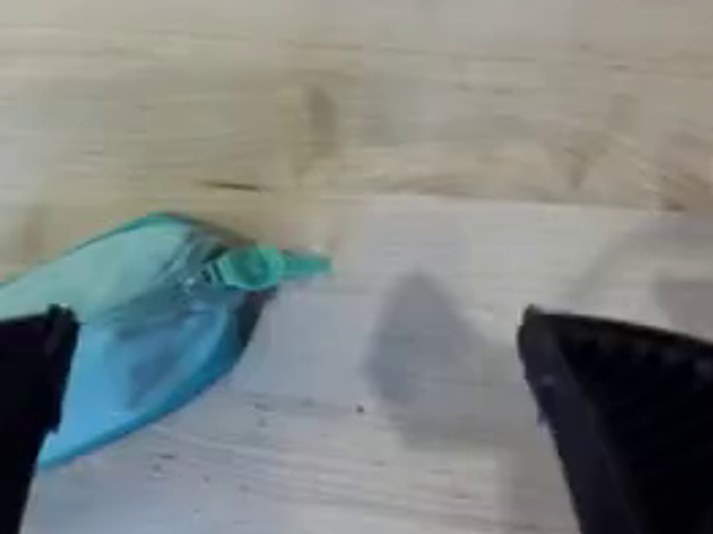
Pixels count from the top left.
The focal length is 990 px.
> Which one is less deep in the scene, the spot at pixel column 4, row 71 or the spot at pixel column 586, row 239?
The spot at pixel column 586, row 239
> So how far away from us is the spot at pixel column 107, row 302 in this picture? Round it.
0.40 m
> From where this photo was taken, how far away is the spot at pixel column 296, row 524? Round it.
0.43 m
